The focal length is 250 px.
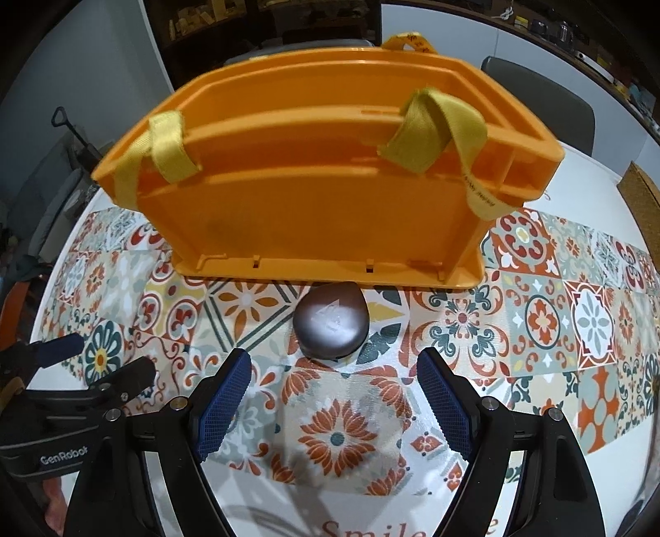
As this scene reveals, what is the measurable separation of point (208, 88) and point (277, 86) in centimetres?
7.9

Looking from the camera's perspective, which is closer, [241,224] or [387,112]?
[387,112]

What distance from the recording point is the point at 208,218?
159 millimetres

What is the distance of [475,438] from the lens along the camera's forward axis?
60 mm

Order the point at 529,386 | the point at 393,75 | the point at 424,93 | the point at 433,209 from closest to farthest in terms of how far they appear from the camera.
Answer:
the point at 424,93 → the point at 433,209 → the point at 529,386 → the point at 393,75

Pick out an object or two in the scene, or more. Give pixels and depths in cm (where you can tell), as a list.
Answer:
- orange plastic crate [321, 206]: 14.1 cm
- cork-coloured block [644, 194]

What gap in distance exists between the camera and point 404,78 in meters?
0.182

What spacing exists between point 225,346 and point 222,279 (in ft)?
0.216

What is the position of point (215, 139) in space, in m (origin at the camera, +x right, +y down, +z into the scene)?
(-0.053, -0.065, 0.091)

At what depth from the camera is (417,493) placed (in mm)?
131

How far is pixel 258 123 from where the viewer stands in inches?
3.42

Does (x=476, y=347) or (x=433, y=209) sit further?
(x=476, y=347)

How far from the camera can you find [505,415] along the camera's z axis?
0.062 m

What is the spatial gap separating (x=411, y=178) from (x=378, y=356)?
5.04 inches

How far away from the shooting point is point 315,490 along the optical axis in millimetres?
139

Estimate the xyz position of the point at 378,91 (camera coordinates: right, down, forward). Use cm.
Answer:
(4.5, -19.6, 20.2)

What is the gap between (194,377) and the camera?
0.183 metres

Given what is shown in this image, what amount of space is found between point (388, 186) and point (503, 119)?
0.100 meters
